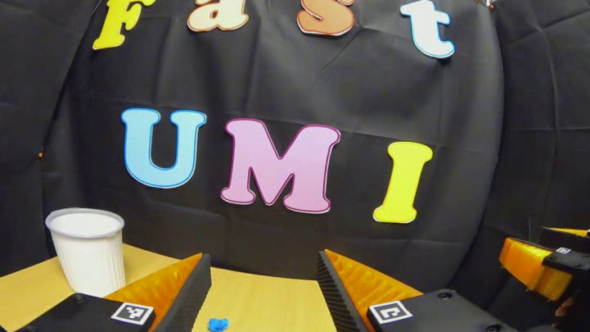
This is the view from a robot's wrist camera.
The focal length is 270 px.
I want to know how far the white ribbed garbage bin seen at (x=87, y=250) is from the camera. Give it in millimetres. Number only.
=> 461
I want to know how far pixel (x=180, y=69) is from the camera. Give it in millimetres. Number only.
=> 826
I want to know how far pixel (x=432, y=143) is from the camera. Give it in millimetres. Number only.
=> 790
